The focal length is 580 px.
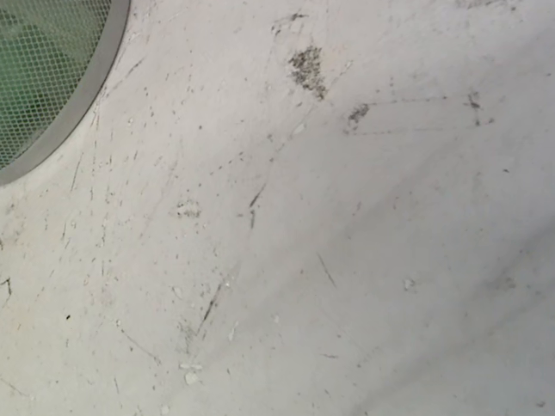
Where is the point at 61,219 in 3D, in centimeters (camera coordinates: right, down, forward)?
(-12.4, 0.7, 31.8)

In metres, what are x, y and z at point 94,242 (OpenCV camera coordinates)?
(-0.099, 0.018, 0.303)

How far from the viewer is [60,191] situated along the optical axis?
1.062 ft

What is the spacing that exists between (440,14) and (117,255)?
0.181 metres

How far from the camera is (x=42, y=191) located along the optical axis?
0.331 meters

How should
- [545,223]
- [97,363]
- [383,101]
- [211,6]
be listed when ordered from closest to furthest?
1. [545,223]
2. [383,101]
3. [97,363]
4. [211,6]

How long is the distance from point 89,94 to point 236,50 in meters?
0.094

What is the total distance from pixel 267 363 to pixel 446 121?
0.114m

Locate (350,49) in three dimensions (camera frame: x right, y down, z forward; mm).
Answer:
(30, -67, 271)

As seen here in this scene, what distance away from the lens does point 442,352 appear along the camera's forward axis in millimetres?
229

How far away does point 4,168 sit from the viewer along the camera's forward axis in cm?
32.8

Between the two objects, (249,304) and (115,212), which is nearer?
(249,304)

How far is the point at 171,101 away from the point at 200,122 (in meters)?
0.024

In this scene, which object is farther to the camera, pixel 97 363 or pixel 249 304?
pixel 97 363

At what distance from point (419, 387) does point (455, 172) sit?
7.4cm

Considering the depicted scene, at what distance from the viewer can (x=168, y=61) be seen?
0.315 meters

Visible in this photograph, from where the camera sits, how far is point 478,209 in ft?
0.773

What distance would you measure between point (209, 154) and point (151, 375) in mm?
101

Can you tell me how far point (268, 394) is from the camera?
0.815 feet

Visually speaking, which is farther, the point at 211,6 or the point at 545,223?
the point at 211,6

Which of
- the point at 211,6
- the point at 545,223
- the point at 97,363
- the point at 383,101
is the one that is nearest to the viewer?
the point at 545,223

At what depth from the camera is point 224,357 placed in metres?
0.259

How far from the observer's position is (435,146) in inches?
9.71
